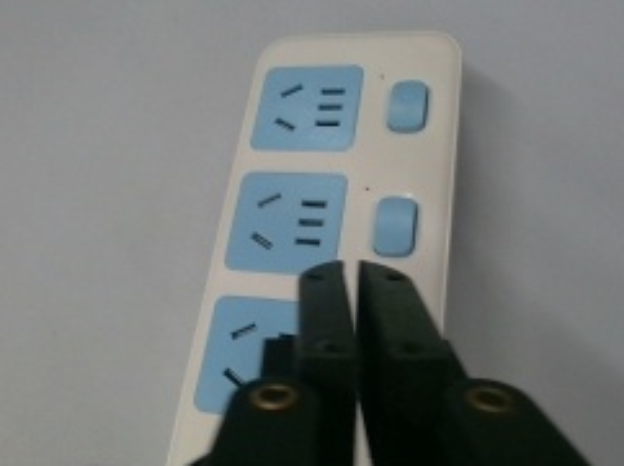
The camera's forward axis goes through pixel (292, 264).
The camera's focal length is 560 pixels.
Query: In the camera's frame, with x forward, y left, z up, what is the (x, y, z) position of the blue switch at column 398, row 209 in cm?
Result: (16.3, -3.1, 1.6)
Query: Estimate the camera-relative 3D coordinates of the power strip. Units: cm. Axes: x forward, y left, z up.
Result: (17.2, -1.5, 2.6)
